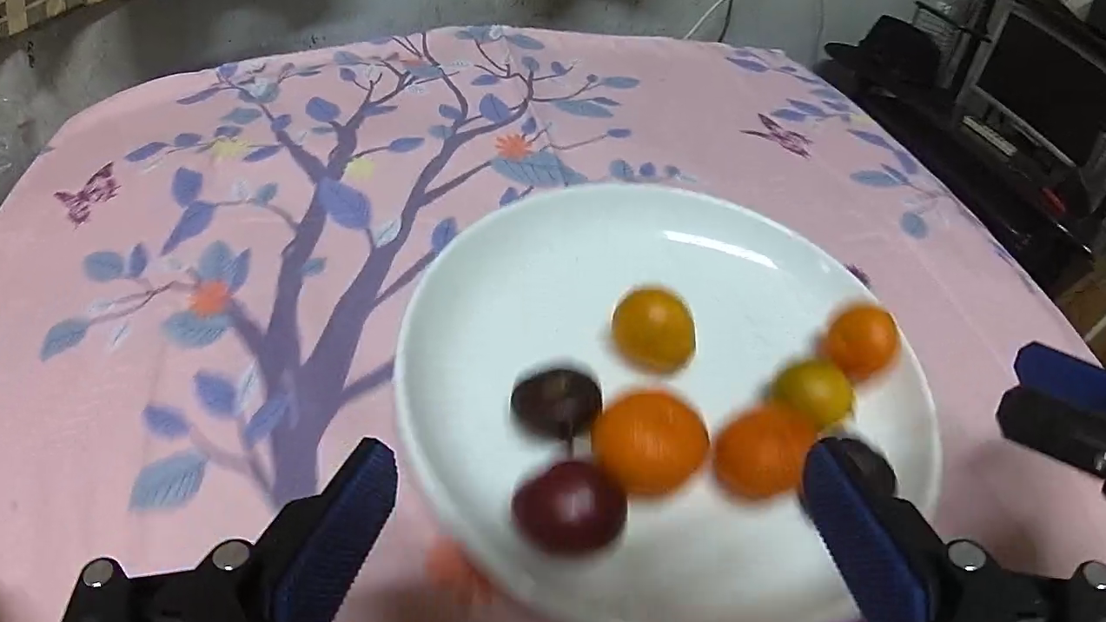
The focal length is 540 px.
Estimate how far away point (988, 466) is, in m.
0.24
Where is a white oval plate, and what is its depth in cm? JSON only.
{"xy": [526, 291], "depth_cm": 27.1}
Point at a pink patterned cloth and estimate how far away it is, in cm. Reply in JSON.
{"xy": [163, 350], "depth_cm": 20.8}
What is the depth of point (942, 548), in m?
0.07
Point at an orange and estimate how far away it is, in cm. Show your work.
Position in the image: (651, 440)
Opposite edges: (611, 403), (687, 479)
Apparent size = √((687 - 611)² + (479 - 403)²) = 107 px
True size ≈ 4.0 cm
Depth = focal length × true size / apparent size = 540 × 4.0 / 107 = 20.2 cm
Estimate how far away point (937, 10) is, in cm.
102.6
